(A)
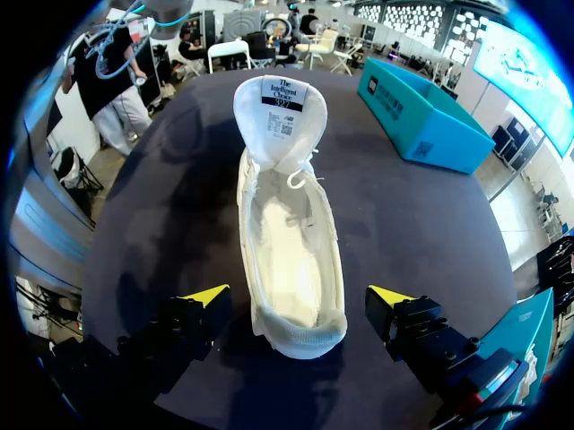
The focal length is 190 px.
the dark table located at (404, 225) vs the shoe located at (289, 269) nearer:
The shoe
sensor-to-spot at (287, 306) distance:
7.4 inches
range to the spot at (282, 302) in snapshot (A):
7.5 inches
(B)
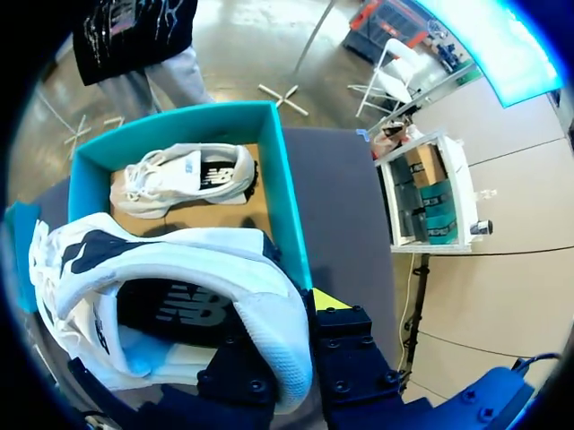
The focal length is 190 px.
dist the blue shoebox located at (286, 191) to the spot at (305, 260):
3.8 inches
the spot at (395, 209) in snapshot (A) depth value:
11.1 inches
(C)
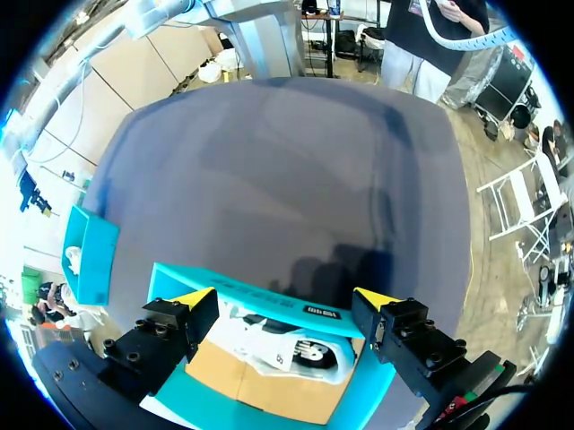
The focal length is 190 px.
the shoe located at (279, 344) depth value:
8.6 inches
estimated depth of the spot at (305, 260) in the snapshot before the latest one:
9.7 inches
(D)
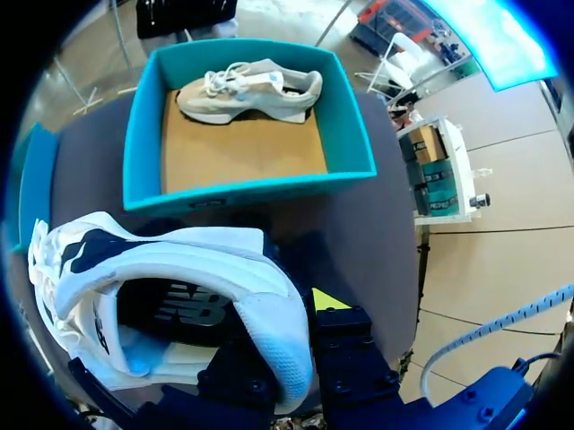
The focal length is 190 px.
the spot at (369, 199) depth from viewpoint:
18.3 inches
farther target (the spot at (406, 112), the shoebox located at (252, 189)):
The spot at (406, 112)
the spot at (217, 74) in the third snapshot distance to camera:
72.4 inches
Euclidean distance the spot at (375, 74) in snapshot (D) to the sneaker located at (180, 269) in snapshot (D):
78.9 inches
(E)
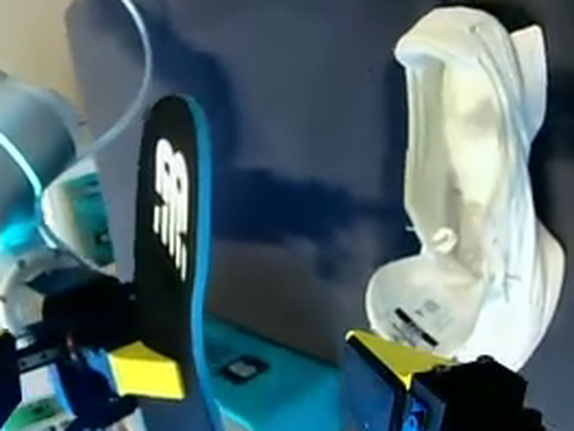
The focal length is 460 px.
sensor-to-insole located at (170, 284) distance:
8.1 inches
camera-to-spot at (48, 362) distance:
10.2 inches
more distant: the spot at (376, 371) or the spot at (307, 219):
The spot at (307, 219)
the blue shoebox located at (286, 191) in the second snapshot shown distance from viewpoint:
10.1 inches
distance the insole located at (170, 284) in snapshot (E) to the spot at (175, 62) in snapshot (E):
20.0 inches
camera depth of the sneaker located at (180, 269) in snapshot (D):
2.7 inches
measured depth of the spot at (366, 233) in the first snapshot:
10.1 inches
